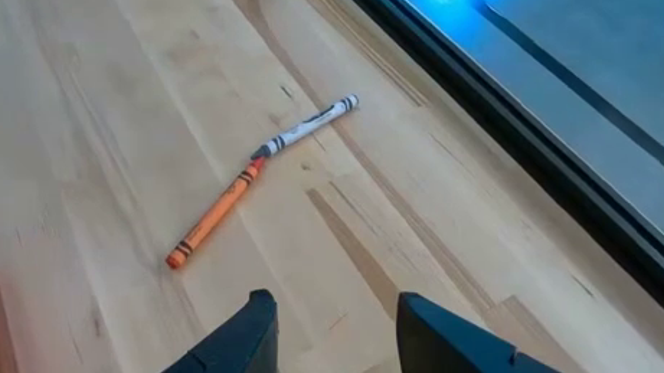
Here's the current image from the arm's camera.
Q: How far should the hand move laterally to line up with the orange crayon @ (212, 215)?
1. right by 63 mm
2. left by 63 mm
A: 2
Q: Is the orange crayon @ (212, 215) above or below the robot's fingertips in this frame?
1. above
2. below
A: 1
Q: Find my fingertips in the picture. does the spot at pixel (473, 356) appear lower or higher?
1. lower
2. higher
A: 1
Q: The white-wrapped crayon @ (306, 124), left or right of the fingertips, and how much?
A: Left by 7 mm
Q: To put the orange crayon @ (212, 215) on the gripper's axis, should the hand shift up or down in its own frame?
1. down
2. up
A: 1
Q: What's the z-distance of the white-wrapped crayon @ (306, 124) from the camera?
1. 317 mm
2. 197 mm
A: 1
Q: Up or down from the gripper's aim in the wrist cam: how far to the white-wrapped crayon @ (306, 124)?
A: Up by 13 mm
